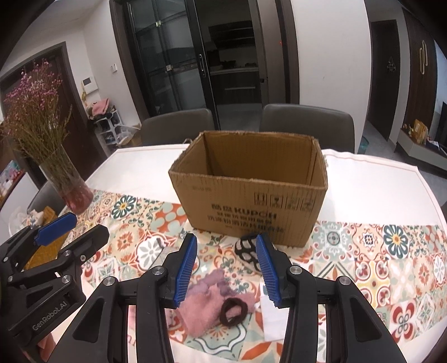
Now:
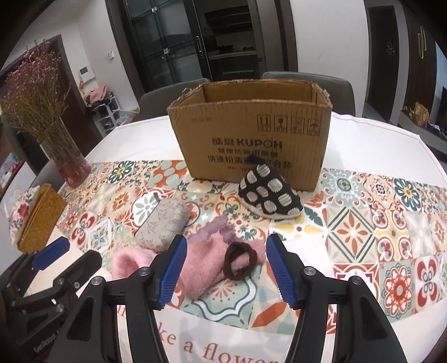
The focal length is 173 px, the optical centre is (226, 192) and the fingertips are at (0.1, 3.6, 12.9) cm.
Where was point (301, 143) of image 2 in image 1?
[294, 216]
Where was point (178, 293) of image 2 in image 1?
[182, 331]
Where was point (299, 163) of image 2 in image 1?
[291, 229]
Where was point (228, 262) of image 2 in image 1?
[224, 312]
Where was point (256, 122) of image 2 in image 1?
[253, 198]
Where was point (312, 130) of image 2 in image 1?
[305, 207]
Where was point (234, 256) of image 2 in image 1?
[228, 307]
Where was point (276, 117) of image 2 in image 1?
[273, 196]
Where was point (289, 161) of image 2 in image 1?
[282, 228]
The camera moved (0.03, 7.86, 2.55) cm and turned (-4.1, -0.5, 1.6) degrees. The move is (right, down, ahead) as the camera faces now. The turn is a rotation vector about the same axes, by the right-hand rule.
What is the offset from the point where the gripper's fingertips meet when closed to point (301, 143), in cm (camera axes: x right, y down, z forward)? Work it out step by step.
Match in image 1: (294, 216)
Lens distortion: too large to triangulate
Estimated depth ~ 20.3 cm
Right of the camera ~ 9.8 cm
Down from the camera ~ -6.3 cm
Offset = (right, down, depth) - fingertips = (9.8, -6.3, 20.3) - (0.1, 3.6, 12.9) = (9.7, -9.9, 7.4) cm
If I closed now, would that point be between the fingertips? no
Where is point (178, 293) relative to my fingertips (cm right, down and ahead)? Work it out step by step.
Match in image 1: (182, 331)
Lens distortion: too large to triangulate
Estimated depth ~ 19.8 cm
Right of the camera ~ -6.4 cm
Down from the camera ~ 13.6 cm
Offset = (right, down, depth) - fingertips = (-6.4, 13.6, 19.8) - (0.1, 3.6, 12.9) = (-6.5, 10.0, 6.9) cm
If I closed now, would that point be between the fingertips? no
